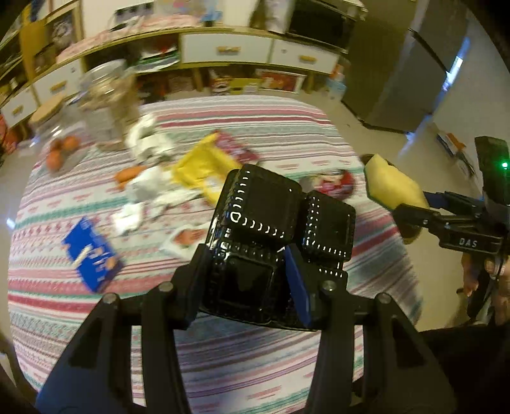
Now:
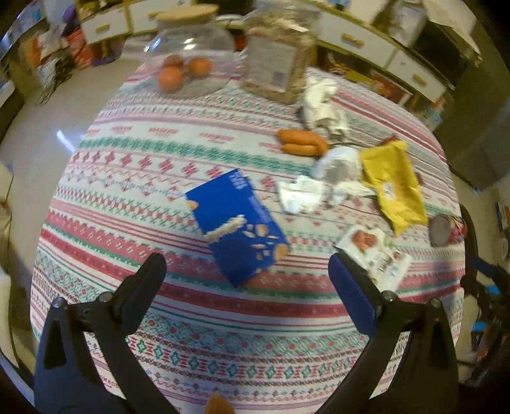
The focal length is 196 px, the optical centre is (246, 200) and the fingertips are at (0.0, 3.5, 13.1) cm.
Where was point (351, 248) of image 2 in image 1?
[172, 247]
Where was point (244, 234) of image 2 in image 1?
[89, 257]
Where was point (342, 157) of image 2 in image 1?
[138, 179]
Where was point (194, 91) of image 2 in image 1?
[70, 164]
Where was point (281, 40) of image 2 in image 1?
[98, 107]
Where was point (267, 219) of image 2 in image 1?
[101, 243]
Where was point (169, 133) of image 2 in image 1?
[57, 203]
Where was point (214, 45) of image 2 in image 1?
[73, 123]
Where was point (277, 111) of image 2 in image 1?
[119, 159]
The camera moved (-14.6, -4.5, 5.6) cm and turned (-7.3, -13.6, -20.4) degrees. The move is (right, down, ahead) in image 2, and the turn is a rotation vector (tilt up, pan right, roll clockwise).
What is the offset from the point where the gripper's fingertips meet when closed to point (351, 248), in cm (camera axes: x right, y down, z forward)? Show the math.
Same point in image 1: (172, 247)
Lens distortion: too large to triangulate
Depth ≈ 17.2 cm
Right of the camera ≈ 10.5 cm
Down from the camera ≈ 4.9 cm
Offset = (right, down, depth) - fingertips = (10.5, 4.9, 17.2) - (0.0, 3.5, 13.1) = (10.5, 1.4, 4.1) cm
Between the fingers? no
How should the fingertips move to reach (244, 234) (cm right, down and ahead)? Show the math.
Same point in image 1: (89, 257)
Lens distortion: too large to triangulate
Depth ≈ 15.8 cm
Right of the camera = (x - centre x) * depth / focal length = (244 - 246) * 15.8 / 196 = -0.2 cm
Down from the camera = (y - centre y) * depth / focal length = (234 - 200) * 15.8 / 196 = 2.7 cm
Offset = (right, down, depth) - fingertips = (-0.2, 2.7, 15.8) - (0.0, 3.5, 13.1) = (-0.2, -0.8, 2.7) cm
Between the fingers? no
